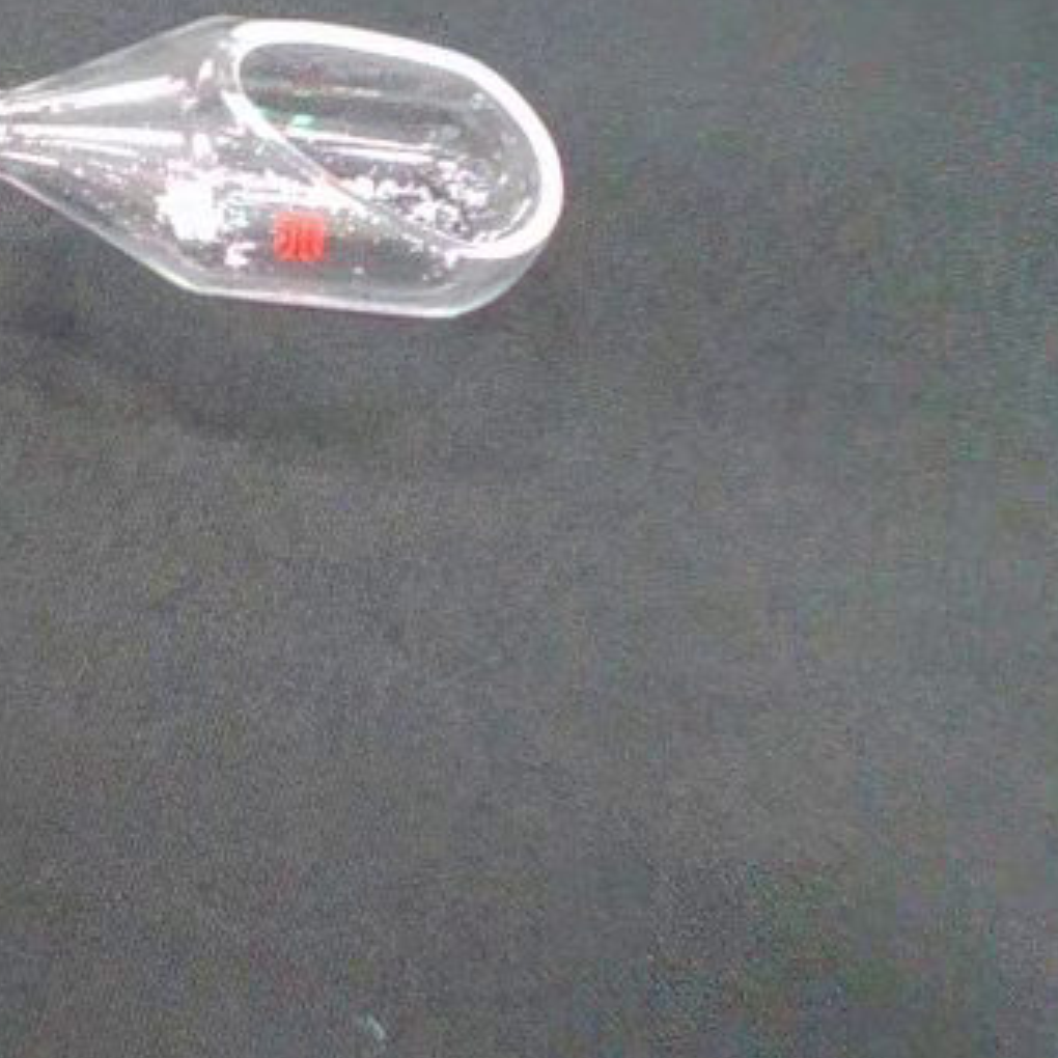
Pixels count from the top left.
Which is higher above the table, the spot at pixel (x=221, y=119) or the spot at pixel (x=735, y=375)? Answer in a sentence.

Of the spot at pixel (x=221, y=119) and the spot at pixel (x=735, y=375), the spot at pixel (x=221, y=119) is higher.

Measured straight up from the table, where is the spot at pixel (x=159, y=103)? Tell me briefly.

The spot at pixel (x=159, y=103) is 23 millimetres above the table.

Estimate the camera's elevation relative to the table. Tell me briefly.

The camera is 206 millimetres above the table.

